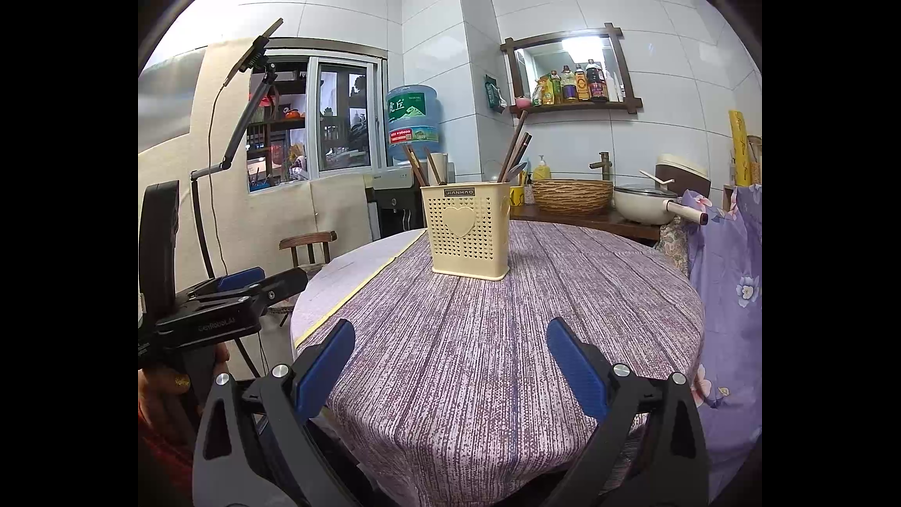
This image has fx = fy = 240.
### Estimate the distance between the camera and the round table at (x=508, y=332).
0.251m.

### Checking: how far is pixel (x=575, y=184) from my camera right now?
0.799m.

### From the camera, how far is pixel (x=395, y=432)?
0.136m.

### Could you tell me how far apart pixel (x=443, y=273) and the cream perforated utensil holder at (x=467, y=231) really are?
0.094m.

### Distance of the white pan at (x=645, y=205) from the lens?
0.605m.

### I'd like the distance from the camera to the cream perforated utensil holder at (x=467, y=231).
0.379m.

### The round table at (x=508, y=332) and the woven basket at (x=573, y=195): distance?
0.760m.

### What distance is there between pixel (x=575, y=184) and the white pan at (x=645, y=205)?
0.286m.

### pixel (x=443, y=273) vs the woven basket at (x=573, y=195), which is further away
The woven basket at (x=573, y=195).

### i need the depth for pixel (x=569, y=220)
0.818m.

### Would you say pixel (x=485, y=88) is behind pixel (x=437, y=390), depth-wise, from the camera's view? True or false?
True.

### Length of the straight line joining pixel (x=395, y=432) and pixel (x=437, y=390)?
0.054m.

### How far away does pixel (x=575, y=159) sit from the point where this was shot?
1.116m.

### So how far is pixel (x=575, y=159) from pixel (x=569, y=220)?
0.539m.

